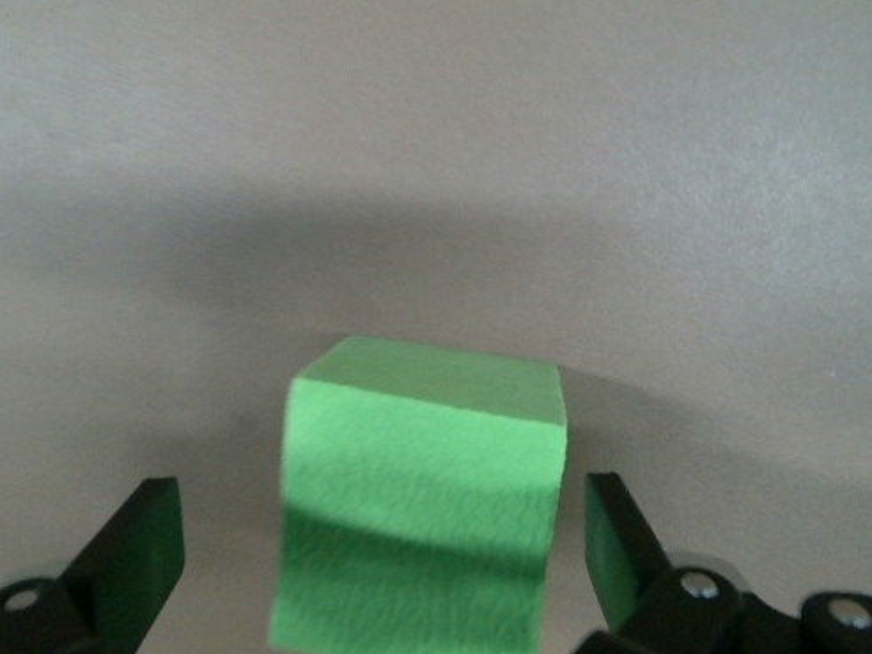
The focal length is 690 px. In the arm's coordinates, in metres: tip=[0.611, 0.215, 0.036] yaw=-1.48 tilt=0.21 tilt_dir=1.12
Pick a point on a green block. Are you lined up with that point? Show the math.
Green block: pixel (422, 451)
Spot straight below the gripper: (384, 486)
Offset right in the image ~ 0.013 m
Offset up in the image ~ 0.015 m
Image right, in the arm's axes = (cos(yaw), sin(yaw)) = (cos(-1.48), sin(-1.48)) = (0.091, -0.996)
Image up, in the arm's axes = (-sin(yaw), cos(yaw)) = (0.996, 0.091)
Move = offset right * image right + offset up * image up = 0.013 * (0.091, -0.996) + 0.015 * (0.996, 0.091) = (0.016, -0.012) m
New position = tip + move = (0.611, 0.215) + (0.016, -0.012) = (0.627, 0.203) m
Length of the move = sqrt(0.016**2 + (-0.012)**2) = 0.02000 m
Lined up (within 0.02 m)? 0.02000 >= 0.02, so no
